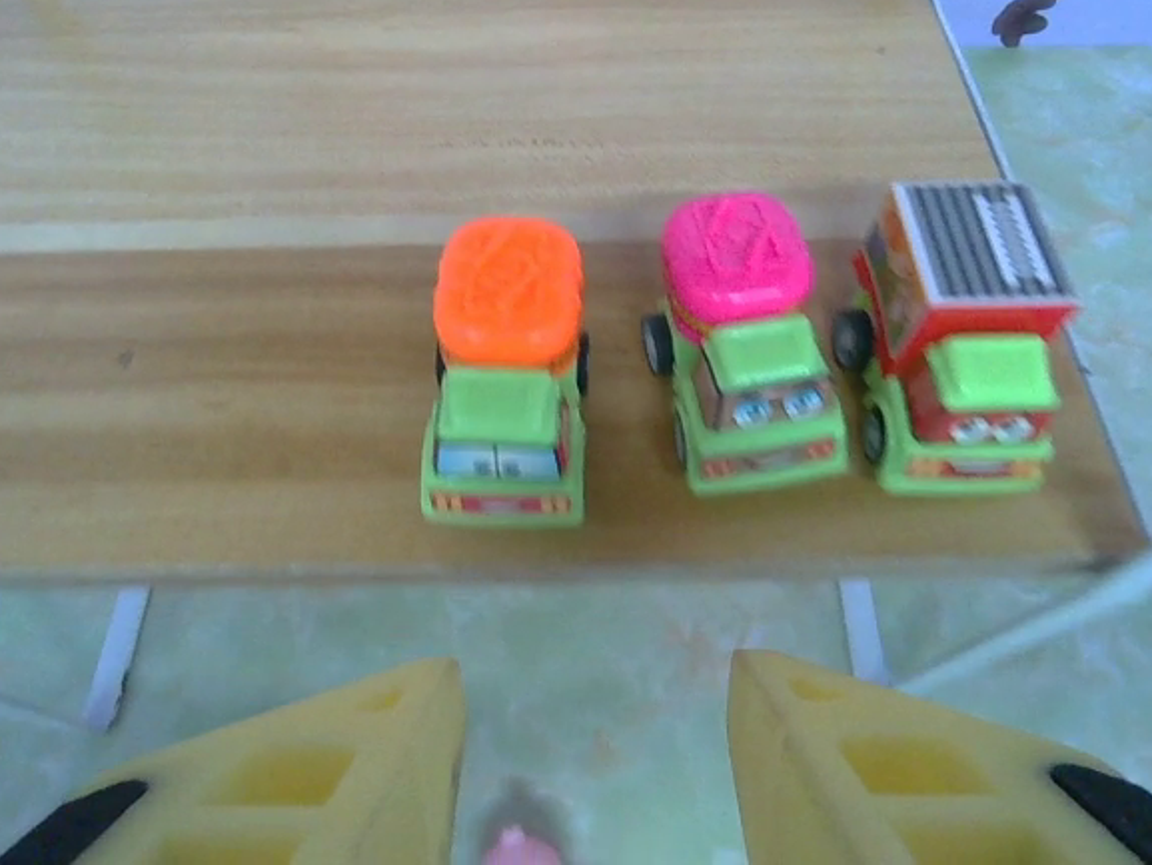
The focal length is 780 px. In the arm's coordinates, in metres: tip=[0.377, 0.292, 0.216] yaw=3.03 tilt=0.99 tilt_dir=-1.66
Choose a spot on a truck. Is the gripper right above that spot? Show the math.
Truck: pixel (504, 446)
Where the gripper would land: (616, 808)
Gap right in the picture ≈ -0.015 m
Gap up in the picture ≈ 0.042 m
Picture right, in the arm's axes = (cos(yaw), sin(yaw)) = (cos(3.03), sin(3.03)) = (-0.994, 0.111)
Picture up, in the arm's axes = (-sin(yaw), cos(yaw)) = (-0.111, -0.994)
Move = gap right · picture right + gap up · picture up = -0.015 · (-0.994, 0.111) + 0.042 · (-0.111, -0.994) = (0.010, -0.043) m
Target = tip + move = (0.377, 0.292) + (0.010, -0.043) = (0.387, 0.249) m
Distance to move = √(0.010² + (-0.043)²) = 0.044 m
Lined up (within 0.02 m)? 0.044 ≥ 0.02, so no
